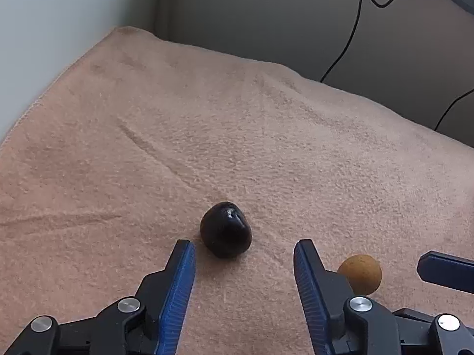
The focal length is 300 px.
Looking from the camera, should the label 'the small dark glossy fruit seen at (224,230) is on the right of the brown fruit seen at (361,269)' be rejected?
yes
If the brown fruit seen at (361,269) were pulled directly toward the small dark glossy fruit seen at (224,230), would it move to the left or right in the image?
left
